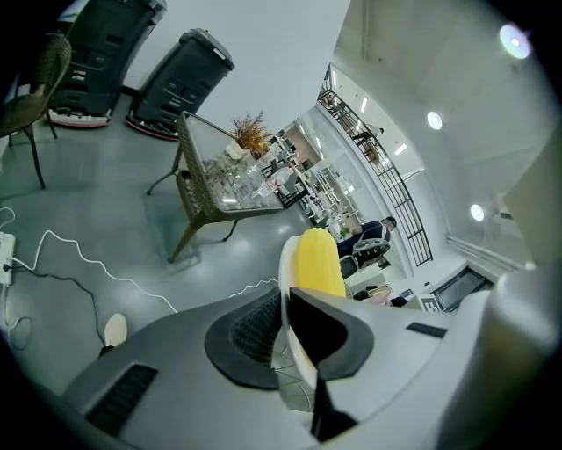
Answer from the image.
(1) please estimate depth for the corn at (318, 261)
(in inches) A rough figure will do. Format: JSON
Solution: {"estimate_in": 5}
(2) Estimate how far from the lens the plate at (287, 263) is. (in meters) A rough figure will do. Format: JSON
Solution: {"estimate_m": 0.12}
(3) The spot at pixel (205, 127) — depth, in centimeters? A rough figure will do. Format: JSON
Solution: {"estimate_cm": 58}
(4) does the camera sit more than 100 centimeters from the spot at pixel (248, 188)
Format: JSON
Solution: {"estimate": false}
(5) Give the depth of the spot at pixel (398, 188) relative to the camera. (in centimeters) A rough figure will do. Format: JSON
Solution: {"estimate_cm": 380}
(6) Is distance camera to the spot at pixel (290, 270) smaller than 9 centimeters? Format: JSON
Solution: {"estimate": false}
